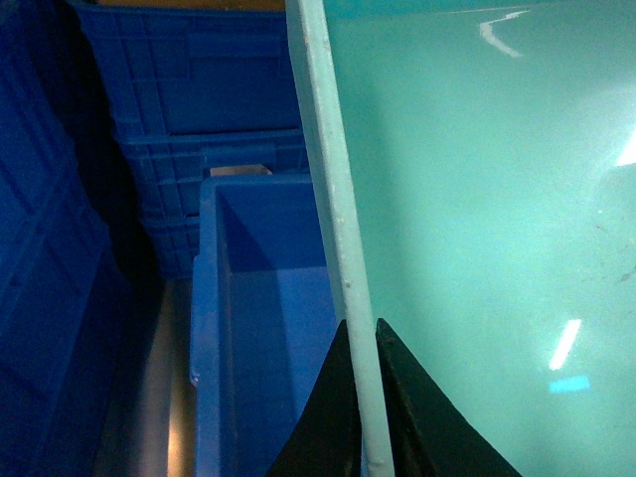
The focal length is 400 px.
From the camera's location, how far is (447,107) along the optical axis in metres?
0.178

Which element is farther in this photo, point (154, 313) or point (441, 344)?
point (154, 313)

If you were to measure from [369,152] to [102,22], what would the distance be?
0.399 meters

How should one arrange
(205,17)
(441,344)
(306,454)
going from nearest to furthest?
(306,454)
(441,344)
(205,17)

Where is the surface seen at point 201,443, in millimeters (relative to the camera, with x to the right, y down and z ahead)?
(-89, 141, 284)

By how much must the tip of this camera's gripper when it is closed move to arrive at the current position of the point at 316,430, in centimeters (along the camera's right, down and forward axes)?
(-1.0, 0.7, -3.5)

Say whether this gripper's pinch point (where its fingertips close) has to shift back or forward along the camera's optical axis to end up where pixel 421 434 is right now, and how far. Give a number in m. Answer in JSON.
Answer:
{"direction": "back", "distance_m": 0.035}

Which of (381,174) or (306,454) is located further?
(381,174)

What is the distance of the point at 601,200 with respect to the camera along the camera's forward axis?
18.1 cm

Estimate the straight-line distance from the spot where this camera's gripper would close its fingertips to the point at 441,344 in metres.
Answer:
0.075

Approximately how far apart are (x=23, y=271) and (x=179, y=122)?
249mm

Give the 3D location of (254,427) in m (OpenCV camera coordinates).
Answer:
(-0.082, 0.208, 0.459)

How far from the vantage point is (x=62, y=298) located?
47.9cm

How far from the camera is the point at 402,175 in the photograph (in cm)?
17.2

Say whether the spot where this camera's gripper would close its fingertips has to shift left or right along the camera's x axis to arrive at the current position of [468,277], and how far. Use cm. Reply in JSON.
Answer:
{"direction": "right", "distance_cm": 5.1}

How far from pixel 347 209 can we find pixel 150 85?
1.616 ft

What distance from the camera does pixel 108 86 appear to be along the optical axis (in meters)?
0.469

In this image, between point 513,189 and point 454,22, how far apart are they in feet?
0.262

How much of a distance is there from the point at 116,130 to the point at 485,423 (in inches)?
20.81

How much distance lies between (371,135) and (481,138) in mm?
50

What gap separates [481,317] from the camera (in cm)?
16.7

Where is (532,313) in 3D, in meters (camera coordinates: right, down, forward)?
(0.087, 0.029, 0.170)

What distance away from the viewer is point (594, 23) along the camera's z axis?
0.636 feet

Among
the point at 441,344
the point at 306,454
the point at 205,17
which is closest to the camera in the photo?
the point at 306,454

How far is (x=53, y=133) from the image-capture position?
1.507ft

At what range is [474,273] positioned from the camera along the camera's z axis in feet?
0.559
